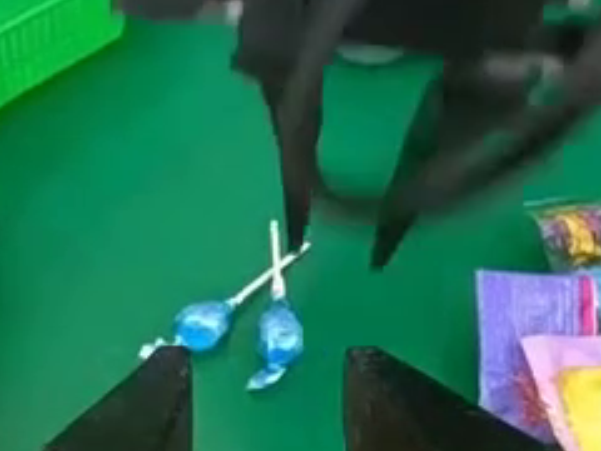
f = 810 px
How far is pixel (404, 357) from where the picture was taken?
Somewhere near 35.7 cm.
How far is pixel (587, 276) from where the picture was taken?
Somewhere near 35.0 cm.
How far is pixel (41, 397) from where the picture was taken?
Somewhere near 32.7 cm.
How far is pixel (334, 111) from where the picture was taken?
Somewhere near 44.8 cm.
How far is pixel (38, 189) from where the picture was taken?
Somewhere near 39.7 cm.
How far is pixel (497, 266) from where the picture was taken?
Somewhere near 39.1 cm.
How much distance separates the camera from pixel (146, 61)?
I'd say 46.3 cm.
Distance from pixel (38, 189) to pixel (334, 111)?
Just about 16.3 cm.
